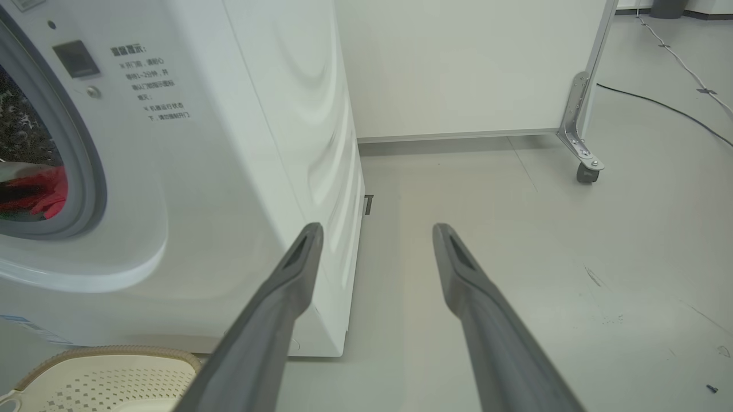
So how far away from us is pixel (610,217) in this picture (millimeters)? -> 647 mm.
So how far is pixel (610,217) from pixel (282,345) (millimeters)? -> 838 mm.
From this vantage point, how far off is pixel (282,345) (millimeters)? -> 72 mm.
